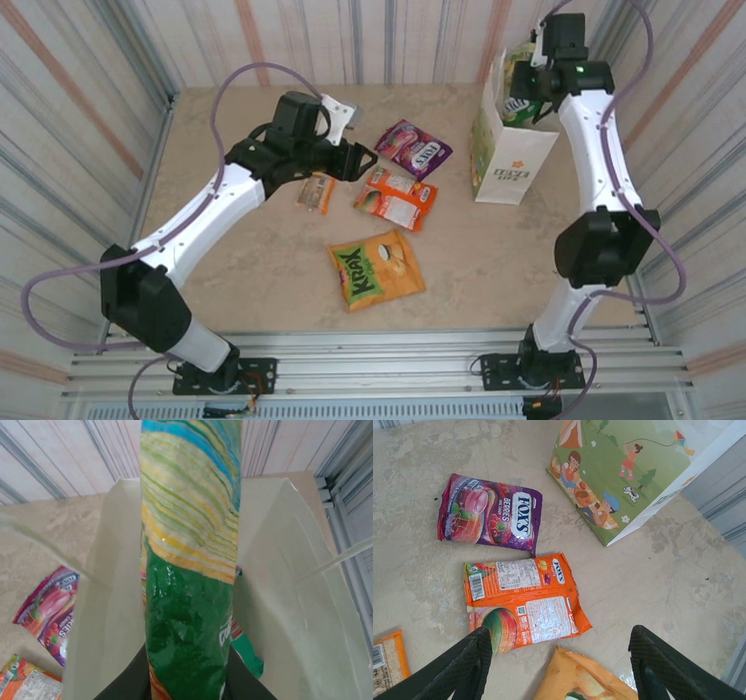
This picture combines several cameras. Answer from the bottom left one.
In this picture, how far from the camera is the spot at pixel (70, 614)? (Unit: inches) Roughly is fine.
14 inches
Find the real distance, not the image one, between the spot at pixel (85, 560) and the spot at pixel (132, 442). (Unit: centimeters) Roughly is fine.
22 centimeters
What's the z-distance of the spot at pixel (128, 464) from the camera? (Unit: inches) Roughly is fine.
16 inches
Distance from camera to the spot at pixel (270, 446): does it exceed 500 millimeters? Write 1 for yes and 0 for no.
0
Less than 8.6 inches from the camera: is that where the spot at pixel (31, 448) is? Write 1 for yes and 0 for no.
0
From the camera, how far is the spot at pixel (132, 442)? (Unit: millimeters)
358 millimeters
